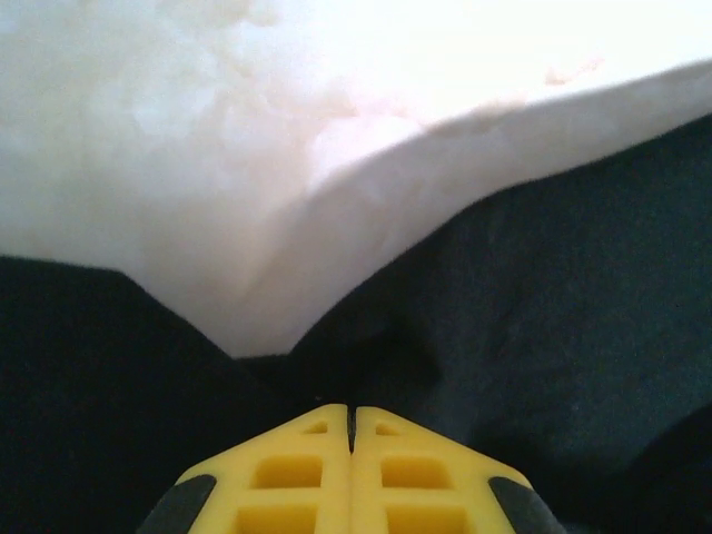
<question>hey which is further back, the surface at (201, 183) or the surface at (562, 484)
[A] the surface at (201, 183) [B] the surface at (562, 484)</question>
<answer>[B]</answer>
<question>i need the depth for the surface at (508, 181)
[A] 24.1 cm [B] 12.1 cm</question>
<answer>[B]</answer>
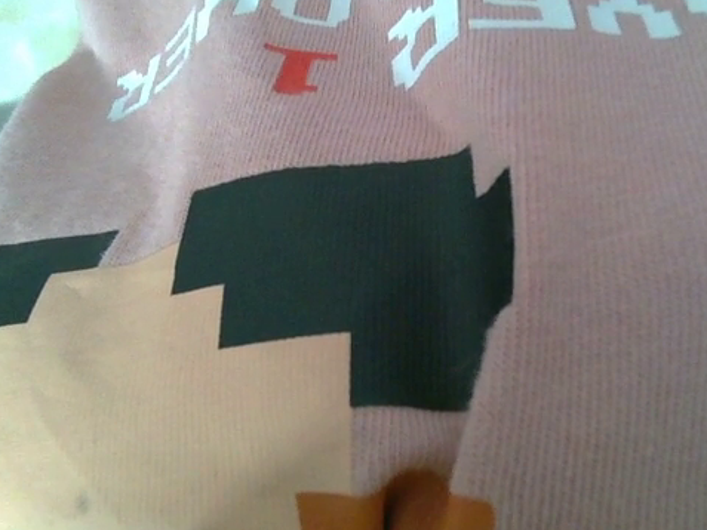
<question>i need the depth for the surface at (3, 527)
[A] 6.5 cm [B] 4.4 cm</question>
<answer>[A]</answer>
